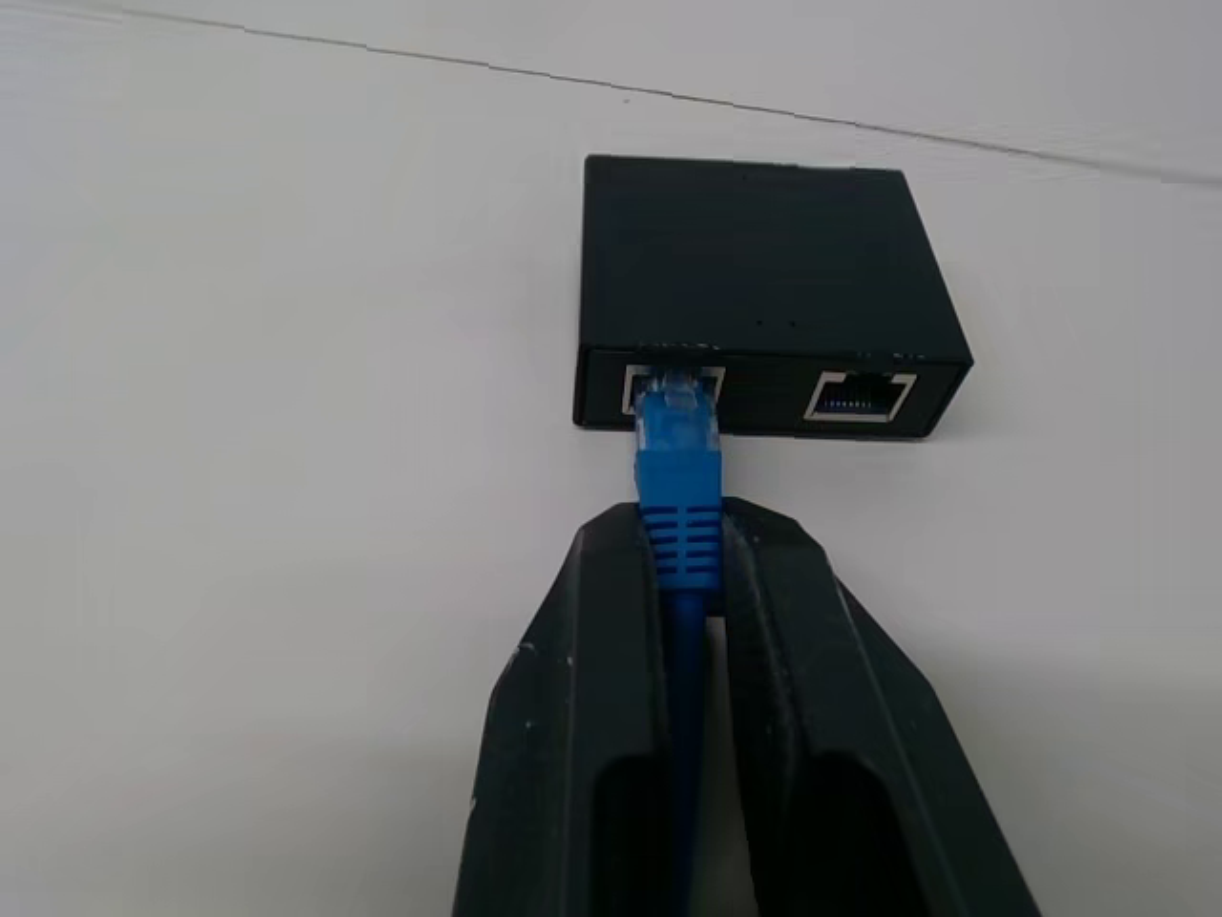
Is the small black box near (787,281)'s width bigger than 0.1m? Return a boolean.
false
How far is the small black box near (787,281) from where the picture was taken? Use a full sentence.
In camera coordinates, the small black box near (787,281) has a depth of 10.7cm.
